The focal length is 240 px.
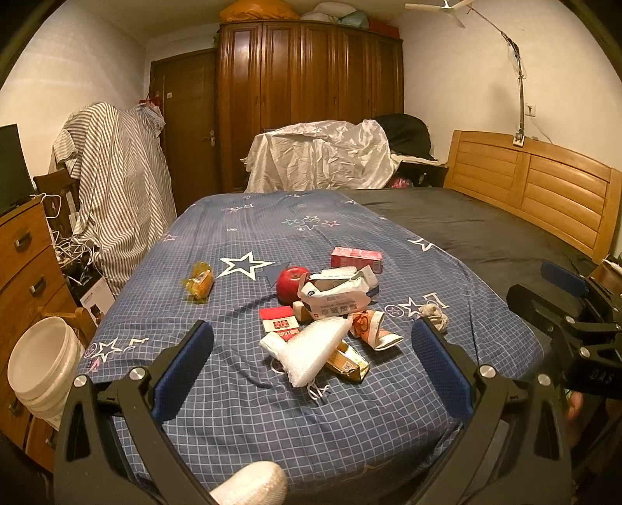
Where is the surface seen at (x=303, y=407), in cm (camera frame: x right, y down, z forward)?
(-1.3, 17.8, 24.5)

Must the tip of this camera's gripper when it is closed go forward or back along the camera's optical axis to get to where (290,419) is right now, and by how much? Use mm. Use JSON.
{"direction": "forward", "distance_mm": 97}

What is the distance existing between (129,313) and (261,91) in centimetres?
207.2

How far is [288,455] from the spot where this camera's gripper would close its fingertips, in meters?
0.185

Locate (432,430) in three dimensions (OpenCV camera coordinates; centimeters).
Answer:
(14.3, 21.0, 20.6)

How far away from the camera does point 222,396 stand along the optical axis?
24.7cm

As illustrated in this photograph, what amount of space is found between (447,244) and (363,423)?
2.220ft

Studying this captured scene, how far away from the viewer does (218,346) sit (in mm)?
329

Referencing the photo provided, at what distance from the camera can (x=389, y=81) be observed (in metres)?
1.905

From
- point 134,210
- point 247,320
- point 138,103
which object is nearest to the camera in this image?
point 247,320

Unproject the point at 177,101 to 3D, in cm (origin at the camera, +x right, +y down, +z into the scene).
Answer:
(-148.2, -170.5, 185.4)

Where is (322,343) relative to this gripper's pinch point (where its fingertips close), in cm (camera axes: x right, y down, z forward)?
(1.0, 7.1, 15.2)

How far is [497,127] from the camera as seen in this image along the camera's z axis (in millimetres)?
1098

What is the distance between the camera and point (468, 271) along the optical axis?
547mm

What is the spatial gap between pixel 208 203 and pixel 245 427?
1.120 m

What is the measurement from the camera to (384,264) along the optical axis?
23.86 inches

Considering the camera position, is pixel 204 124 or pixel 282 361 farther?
pixel 204 124

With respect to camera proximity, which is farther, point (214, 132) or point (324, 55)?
point (214, 132)

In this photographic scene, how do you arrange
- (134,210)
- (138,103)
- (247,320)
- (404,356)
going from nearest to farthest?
(404,356), (247,320), (134,210), (138,103)

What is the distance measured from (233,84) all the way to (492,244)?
7.271 ft

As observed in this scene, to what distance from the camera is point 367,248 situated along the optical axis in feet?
2.265

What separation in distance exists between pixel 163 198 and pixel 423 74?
267.4 centimetres

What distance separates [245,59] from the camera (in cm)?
151.5

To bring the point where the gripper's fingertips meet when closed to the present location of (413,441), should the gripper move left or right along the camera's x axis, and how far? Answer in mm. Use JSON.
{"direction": "right", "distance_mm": 116}

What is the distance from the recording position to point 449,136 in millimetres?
1570

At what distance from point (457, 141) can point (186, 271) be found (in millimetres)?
1961

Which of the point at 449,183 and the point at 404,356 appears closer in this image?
the point at 404,356
